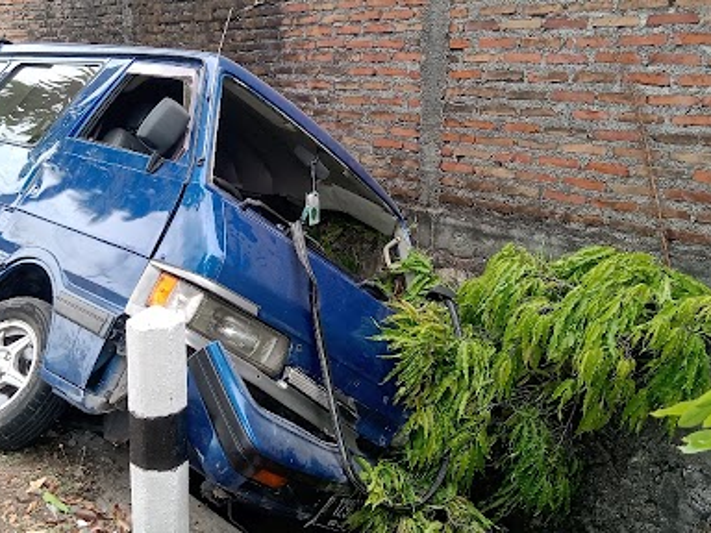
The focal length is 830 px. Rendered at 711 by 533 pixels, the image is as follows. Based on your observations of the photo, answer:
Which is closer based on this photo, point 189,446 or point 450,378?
point 189,446

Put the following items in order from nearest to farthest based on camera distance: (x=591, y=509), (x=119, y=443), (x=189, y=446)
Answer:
(x=189, y=446), (x=119, y=443), (x=591, y=509)

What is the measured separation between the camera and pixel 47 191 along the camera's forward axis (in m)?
3.82

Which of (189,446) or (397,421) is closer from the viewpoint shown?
(189,446)

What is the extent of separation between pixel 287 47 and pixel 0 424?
12.4 feet

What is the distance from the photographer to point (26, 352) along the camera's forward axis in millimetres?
3582

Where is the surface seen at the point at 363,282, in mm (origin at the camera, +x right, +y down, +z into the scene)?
(36, 74, 3920)

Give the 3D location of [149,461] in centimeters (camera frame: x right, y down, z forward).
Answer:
(-64, 61, 253)

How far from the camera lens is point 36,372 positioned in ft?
11.2

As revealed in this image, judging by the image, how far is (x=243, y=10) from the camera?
6522 millimetres

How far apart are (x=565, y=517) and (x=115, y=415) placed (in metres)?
2.37

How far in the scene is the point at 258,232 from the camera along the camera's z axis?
328cm

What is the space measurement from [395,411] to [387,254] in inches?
36.8

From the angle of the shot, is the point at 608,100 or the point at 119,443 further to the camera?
the point at 608,100

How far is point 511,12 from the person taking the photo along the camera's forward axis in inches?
190

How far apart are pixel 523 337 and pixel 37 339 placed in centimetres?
213

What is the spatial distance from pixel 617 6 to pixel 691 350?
73.8 inches

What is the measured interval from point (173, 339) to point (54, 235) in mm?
1436

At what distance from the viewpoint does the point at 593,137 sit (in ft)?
15.0

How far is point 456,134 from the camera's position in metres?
5.26

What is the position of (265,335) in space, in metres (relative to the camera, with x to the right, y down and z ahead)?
(-0.35, 0.27, 3.20)

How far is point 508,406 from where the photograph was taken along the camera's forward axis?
12.7ft

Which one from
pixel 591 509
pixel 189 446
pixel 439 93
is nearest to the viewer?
pixel 189 446
